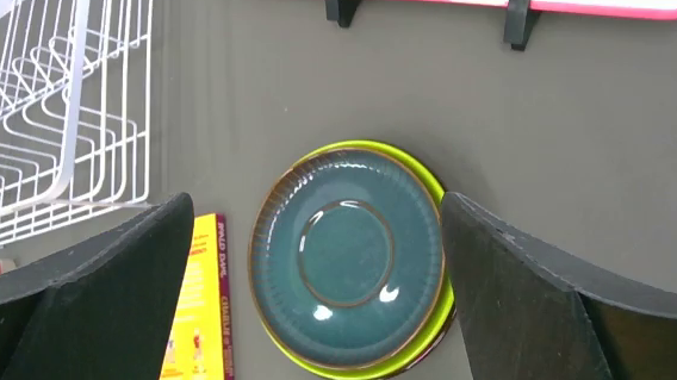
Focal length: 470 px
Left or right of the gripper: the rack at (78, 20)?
Left
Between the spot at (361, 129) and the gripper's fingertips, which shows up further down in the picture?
The gripper's fingertips
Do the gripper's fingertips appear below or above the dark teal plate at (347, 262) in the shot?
Above
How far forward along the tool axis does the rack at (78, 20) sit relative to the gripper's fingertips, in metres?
0.241 m
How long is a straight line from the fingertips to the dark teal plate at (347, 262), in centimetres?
16.7 cm
